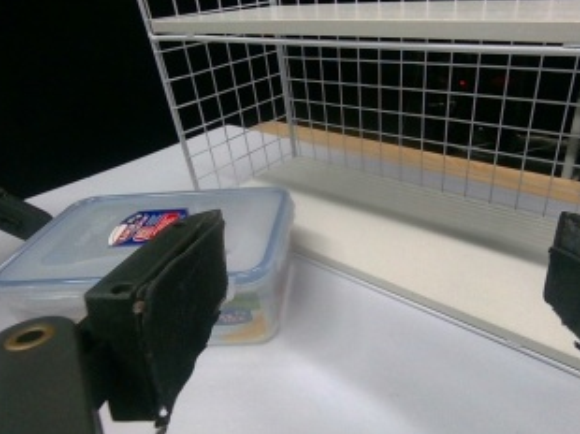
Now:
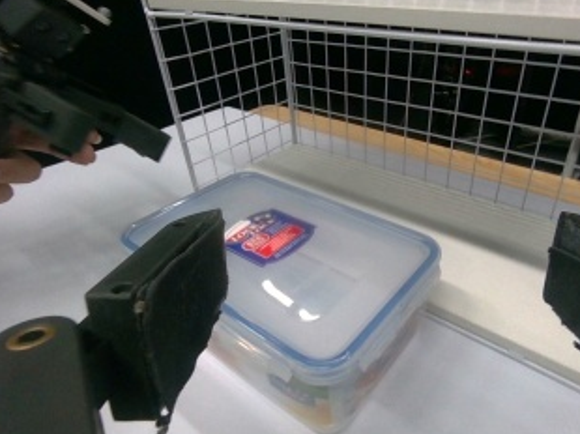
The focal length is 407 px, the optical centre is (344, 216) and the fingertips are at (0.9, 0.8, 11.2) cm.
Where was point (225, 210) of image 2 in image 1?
[225, 213]
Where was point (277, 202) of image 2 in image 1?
[277, 210]
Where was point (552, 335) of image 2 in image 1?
[550, 326]
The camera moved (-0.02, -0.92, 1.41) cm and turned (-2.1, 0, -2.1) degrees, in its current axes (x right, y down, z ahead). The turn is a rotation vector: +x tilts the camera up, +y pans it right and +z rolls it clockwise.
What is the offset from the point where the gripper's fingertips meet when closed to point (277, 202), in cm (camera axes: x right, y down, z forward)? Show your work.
Same point in image 1: (277, 210)
Lens distortion: small
Corrected for the turn = (277, 210) rotated by (2.1, 0, 2.1) degrees = (277, 193)
Shift in y = 193 - 202 = -9 px, too small to triangulate
Depth: about 30.4 cm
Right of the camera = (x - centre x) * depth / focal length = (277 - 344) * 30.4 / 407 = -5.0 cm
Down from the camera = (y - centre y) * depth / focal length = (202 - 216) * 30.4 / 407 = -1.0 cm
Offset = (right, down, depth) - fingertips = (-5.0, -1.0, 30.4) - (0.9, 0.8, 11.2) = (-5.9, -1.8, 19.2) cm
Between the fingers? no
